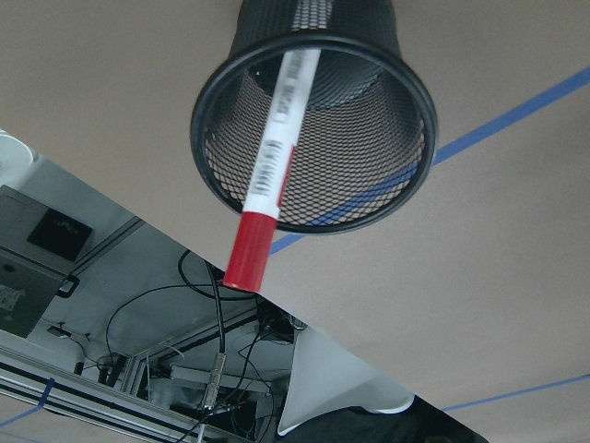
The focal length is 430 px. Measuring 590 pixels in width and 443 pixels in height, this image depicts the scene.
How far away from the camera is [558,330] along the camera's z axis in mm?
445

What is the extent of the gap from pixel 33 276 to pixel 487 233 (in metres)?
1.436

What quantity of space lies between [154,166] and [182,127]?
45mm

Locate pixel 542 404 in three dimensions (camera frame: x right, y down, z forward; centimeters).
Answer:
(34.4, 25.2, 59.1)

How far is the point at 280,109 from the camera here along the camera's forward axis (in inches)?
5.63

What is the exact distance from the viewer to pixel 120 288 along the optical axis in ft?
6.226

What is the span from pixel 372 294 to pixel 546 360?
24.6 cm

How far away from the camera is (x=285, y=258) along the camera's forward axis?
0.382 meters

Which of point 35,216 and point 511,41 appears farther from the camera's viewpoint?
point 35,216

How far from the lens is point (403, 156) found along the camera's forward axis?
187 mm

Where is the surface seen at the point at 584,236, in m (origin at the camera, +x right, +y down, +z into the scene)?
(0.230, 0.011, 0.338)

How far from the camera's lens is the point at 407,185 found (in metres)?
0.180

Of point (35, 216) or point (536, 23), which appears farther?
point (35, 216)

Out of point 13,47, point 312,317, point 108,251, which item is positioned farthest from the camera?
point 108,251

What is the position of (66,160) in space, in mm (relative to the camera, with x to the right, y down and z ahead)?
(-167, -46, 313)

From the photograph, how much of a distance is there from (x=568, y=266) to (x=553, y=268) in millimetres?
11

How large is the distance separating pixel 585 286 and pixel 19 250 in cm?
149.7

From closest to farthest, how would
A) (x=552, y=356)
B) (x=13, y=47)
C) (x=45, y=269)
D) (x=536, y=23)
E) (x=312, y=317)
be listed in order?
(x=536, y=23)
(x=13, y=47)
(x=312, y=317)
(x=552, y=356)
(x=45, y=269)

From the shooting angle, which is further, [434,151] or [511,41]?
[511,41]

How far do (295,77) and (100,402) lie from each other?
94.9cm

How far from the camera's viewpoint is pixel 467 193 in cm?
31.2

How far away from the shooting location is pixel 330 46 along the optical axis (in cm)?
13.6

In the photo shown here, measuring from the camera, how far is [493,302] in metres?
0.413
